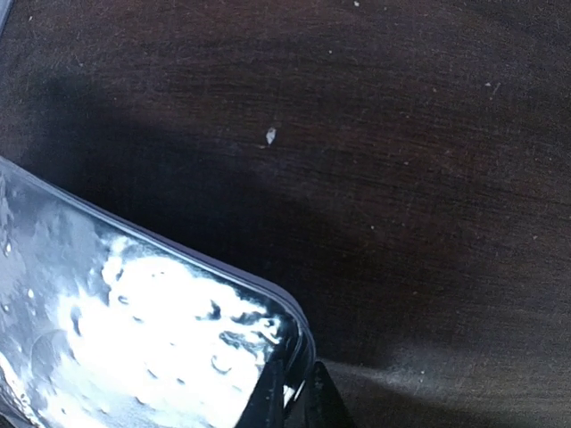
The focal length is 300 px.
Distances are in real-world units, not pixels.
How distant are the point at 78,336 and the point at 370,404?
129 millimetres

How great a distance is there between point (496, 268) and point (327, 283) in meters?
0.06

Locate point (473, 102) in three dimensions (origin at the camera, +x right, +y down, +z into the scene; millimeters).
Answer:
(57, -34, 78)

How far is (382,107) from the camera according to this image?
3.36 inches

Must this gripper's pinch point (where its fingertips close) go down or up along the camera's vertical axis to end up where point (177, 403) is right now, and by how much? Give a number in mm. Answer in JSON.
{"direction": "down", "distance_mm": 24}

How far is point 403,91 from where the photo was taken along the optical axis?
0.272 feet

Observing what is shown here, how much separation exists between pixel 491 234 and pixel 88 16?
201 millimetres

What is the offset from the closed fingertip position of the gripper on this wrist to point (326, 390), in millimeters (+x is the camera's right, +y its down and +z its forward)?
(8, -7, -21)

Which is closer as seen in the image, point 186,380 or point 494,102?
point 494,102

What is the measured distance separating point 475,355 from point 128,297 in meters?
0.13

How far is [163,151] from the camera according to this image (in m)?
0.11

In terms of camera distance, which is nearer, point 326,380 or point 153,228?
point 326,380

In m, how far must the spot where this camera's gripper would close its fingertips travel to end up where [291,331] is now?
0.02

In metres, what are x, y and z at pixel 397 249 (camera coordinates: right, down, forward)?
(0.033, 0.012, 0.090)

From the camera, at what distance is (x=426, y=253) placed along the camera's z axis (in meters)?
0.09

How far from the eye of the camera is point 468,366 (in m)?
0.09

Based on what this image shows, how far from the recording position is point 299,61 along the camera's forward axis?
0.09 m

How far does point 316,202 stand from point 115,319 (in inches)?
3.54

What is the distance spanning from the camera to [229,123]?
0.10m

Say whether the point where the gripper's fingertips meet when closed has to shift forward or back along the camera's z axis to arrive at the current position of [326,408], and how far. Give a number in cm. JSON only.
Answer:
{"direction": "back", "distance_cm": 2.9}

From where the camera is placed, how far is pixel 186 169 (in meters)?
0.10

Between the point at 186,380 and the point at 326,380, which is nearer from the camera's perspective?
the point at 326,380

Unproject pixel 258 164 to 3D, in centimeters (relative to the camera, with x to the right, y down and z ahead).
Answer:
(-1.0, -1.5, 9.7)

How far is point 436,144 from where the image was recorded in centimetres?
8.3

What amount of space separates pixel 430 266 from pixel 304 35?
85 millimetres
